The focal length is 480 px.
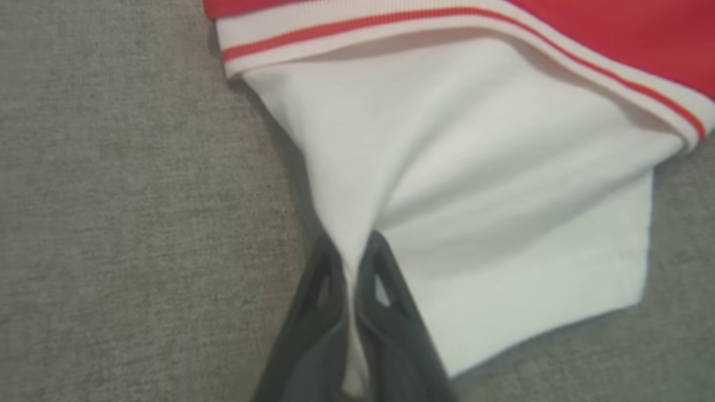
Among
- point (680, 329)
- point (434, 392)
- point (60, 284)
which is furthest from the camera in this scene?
point (680, 329)

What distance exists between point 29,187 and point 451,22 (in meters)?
0.119

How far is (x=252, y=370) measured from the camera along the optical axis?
10.9 cm

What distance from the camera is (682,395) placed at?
12.8 cm

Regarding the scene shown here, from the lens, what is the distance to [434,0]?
0.138 m

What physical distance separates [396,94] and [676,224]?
0.099m

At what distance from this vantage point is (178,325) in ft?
0.364

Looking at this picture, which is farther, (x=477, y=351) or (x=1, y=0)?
(x=1, y=0)

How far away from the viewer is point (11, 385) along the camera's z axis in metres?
0.099

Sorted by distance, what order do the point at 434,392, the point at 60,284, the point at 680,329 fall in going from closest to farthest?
the point at 434,392 → the point at 60,284 → the point at 680,329

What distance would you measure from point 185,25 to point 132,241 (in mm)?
77

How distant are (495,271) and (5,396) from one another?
11.5 centimetres

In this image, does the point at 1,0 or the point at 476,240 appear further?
the point at 1,0

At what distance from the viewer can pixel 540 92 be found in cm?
13.5

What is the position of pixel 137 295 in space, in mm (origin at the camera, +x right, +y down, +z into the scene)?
(-52, 22, 112)

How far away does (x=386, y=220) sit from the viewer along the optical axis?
0.111 m

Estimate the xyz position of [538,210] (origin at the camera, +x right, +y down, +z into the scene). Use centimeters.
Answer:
(4.8, 0.3, 12.7)

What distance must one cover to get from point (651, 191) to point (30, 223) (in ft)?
0.580

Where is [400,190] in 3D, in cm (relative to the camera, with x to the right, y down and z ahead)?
(1.0, -0.2, 11.3)

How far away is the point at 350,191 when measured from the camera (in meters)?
0.109

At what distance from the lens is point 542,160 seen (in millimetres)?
130

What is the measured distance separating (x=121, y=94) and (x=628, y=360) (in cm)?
16.1

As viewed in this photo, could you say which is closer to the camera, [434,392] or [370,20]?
[434,392]
